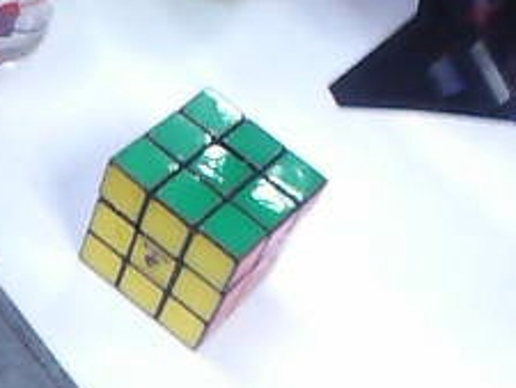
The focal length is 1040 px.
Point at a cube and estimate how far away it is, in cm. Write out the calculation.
Position in the image: (202, 198)
Edge pixels: (126, 295), (258, 127)
Apparent size = sqrt((258 - 126)^2 + (295 - 127)^2) = 214 px
Physical size: about 7.6 cm
Distance = focal length * physical size / apparent size = 1040 * 7.6 / 214 = 36.9 cm
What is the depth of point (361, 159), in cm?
46.0
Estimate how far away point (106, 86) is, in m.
0.448
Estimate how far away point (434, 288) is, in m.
0.422
